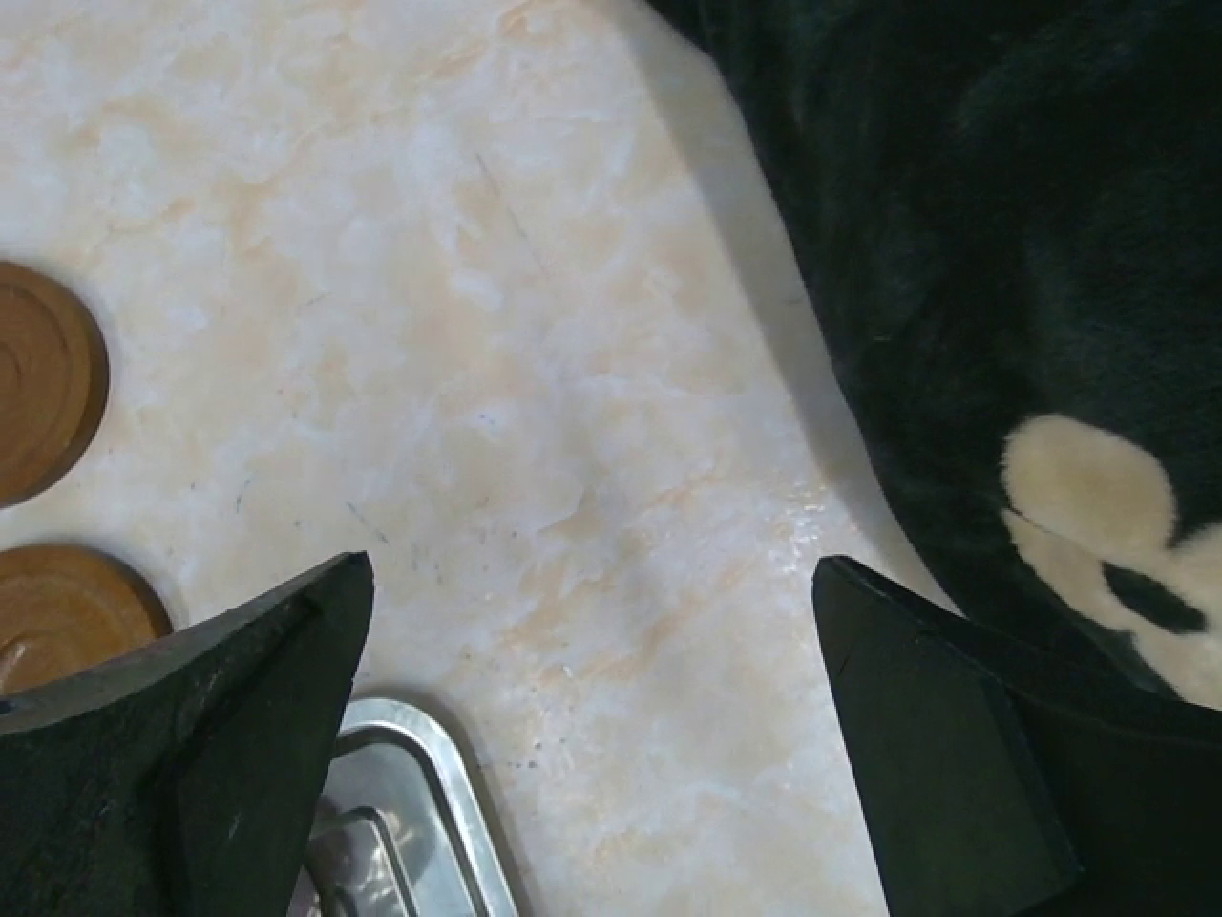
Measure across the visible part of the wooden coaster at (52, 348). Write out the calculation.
Physical size ≈ 8.6 cm
Opposite edges: (54, 281), (54, 482)
Apparent size = 482 - 281 = 201 px
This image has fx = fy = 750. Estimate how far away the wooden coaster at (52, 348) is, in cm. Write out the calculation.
Depth = focal length × physical size / apparent size = 750 × 8.6 / 201 = 32.1 cm
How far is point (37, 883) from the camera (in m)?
0.063
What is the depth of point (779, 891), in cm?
28.6
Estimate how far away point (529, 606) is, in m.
0.303
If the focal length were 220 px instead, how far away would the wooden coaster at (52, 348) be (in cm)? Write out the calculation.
Depth = focal length × physical size / apparent size = 220 × 8.6 / 201 = 9.4 cm
